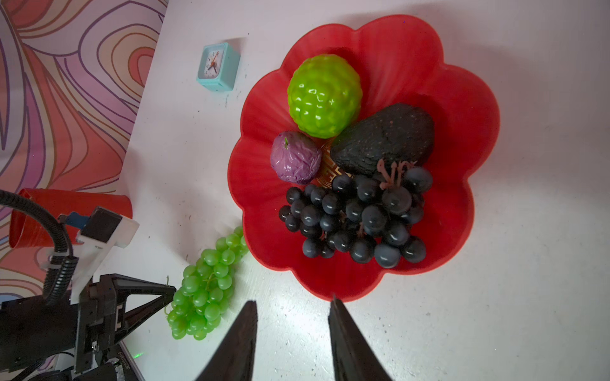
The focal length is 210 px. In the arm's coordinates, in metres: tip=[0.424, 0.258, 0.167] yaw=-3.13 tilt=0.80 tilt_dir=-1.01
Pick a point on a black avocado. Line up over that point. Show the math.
Black avocado: at (395, 135)
Spot straight below the gripper: (356, 273)
Offset right in the image ≈ 0.040 m
Offset up in the image ≈ 0.111 m
Image right, in the arm's axes = (cos(yaw), sin(yaw)) = (cos(-3.13), sin(-3.13)) = (-1.000, -0.012)
Image up, in the arm's axes = (-sin(yaw), cos(yaw)) = (0.012, -1.000)
Move = offset right × image right + offset up × image up = 0.040 × (-1.000, -0.012) + 0.111 × (0.012, -1.000) = (-0.039, -0.111) m
Target = tip + move = (0.424, 0.258) + (-0.039, -0.111) = (0.385, 0.147) m
Distance to move = √((-0.039)² + (-0.111)²) = 0.118 m
Lined up before moving (within 0.02 m)? 0.118 ≥ 0.02, so no
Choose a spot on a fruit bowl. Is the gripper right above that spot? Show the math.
Fruit bowl: at (392, 50)
Spot straight below the gripper: (356, 273)
Offset right in the image ≈ 0.044 m
Offset up in the image ≈ 0.195 m
Image right, in the arm's axes = (cos(yaw), sin(yaw)) = (cos(-3.13), sin(-3.13)) = (-1.000, -0.012)
Image up, in the arm's axes = (-sin(yaw), cos(yaw)) = (0.012, -1.000)
Move = offset right × image right + offset up × image up = 0.044 × (-1.000, -0.012) + 0.195 × (0.012, -1.000) = (-0.042, -0.196) m
Target = tip + move = (0.424, 0.258) + (-0.042, -0.196) = (0.382, 0.062) m
Distance to move = √((-0.042)² + (-0.196)²) = 0.200 m
Lined up (within 0.02 m)? 0.200 ≥ 0.02, so no
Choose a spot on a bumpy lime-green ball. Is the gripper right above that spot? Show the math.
Bumpy lime-green ball: at (325, 91)
Spot straight below the gripper: (356, 273)
Offset right in the image ≈ -0.015 m
Offset up in the image ≈ 0.156 m
Image right, in the arm's axes = (cos(yaw), sin(yaw)) = (cos(-3.13), sin(-3.13)) = (-1.000, -0.012)
Image up, in the arm's axes = (-sin(yaw), cos(yaw)) = (0.012, -1.000)
Move = offset right × image right + offset up × image up = -0.015 × (-1.000, -0.012) + 0.156 × (0.012, -1.000) = (0.017, -0.156) m
Target = tip + move = (0.424, 0.258) + (0.017, -0.156) = (0.441, 0.102) m
Distance to move = √(0.017² + (-0.156)²) = 0.157 m
Lined up (within 0.02 m)? 0.157 ≥ 0.02, so no
